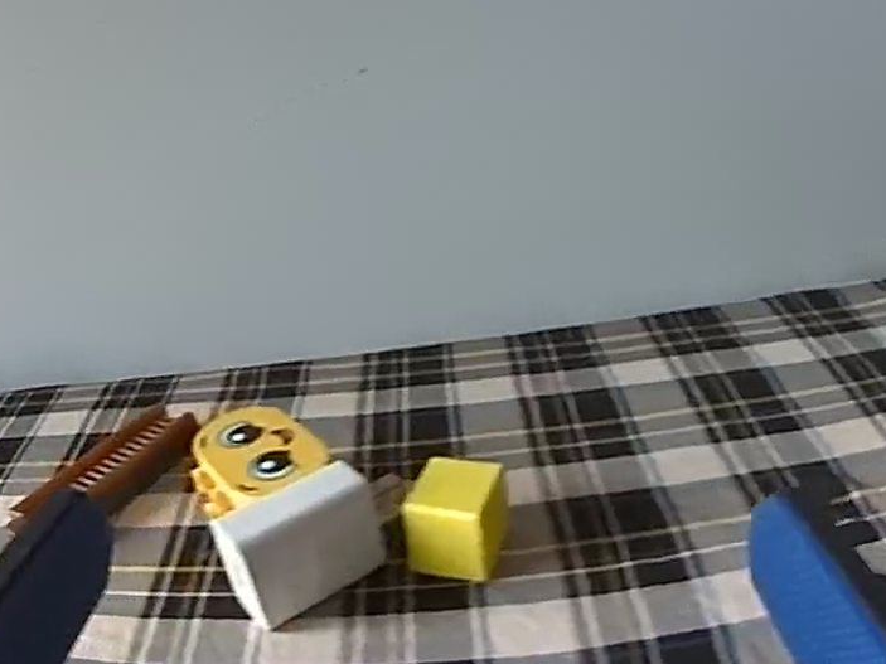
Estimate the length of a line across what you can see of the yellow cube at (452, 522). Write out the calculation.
Real size ≈ 3.9 cm
Edges: (446, 579), (460, 457)
Size in the image = √((460 − 446)² + (579 − 457)²) = 123 px
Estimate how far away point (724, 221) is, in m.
0.38
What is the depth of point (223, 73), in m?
0.35
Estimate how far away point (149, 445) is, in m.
0.30
